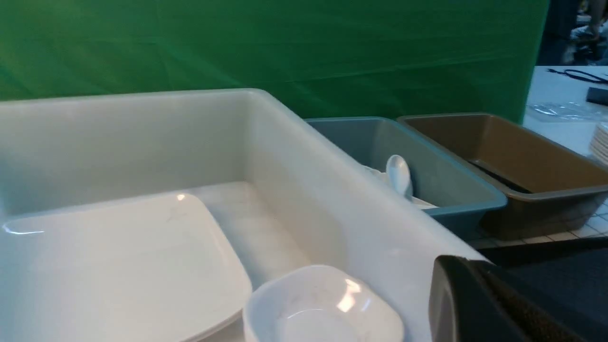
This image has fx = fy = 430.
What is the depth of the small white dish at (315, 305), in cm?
39.3
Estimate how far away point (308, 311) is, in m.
0.41
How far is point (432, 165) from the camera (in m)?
0.64
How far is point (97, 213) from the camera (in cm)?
55.7
